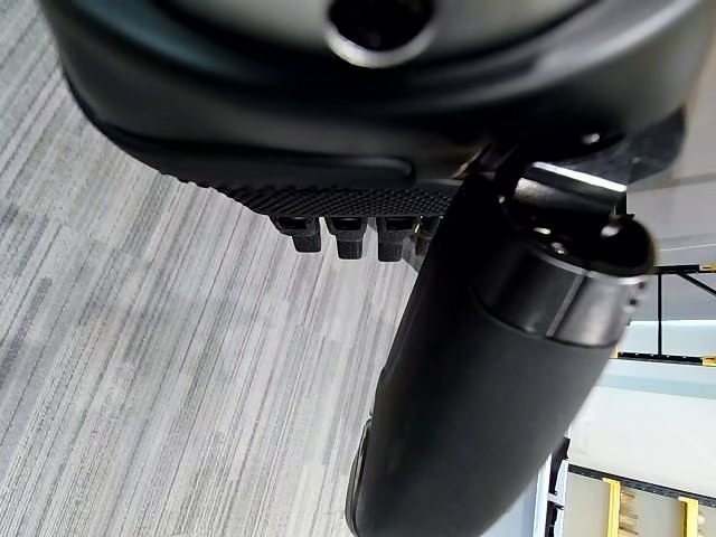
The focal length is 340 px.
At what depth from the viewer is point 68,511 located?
1.588 feet

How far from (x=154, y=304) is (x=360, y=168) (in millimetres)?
637

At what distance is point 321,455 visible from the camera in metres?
0.90

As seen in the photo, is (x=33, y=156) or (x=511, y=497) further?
(x=33, y=156)

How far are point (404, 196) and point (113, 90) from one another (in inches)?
2.34

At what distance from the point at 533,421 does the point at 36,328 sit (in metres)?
0.64

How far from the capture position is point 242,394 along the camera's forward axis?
0.72 m

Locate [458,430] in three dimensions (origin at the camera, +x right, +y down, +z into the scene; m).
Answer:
(0.014, 0.025, 0.057)

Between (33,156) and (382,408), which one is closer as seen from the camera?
(382,408)

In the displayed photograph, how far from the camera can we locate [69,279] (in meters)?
0.49

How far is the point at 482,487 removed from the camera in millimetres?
61

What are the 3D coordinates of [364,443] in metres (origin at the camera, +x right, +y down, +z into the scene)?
(-0.002, 0.037, 0.076)

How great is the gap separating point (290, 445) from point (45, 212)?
657 mm

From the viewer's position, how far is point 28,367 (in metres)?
0.45

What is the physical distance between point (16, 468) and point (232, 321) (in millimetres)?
358

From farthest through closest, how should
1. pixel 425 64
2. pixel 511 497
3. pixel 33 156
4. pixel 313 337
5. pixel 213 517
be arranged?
pixel 313 337 → pixel 213 517 → pixel 33 156 → pixel 511 497 → pixel 425 64

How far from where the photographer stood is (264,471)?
762 mm

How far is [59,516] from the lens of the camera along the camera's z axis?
475 millimetres

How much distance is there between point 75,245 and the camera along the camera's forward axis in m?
0.49

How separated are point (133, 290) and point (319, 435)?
57.9 cm

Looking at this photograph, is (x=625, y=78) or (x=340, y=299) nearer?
(x=625, y=78)

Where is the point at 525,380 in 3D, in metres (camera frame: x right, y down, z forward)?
(0.023, 0.015, 0.051)

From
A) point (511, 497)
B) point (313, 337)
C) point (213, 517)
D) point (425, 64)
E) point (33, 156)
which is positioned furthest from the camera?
point (313, 337)
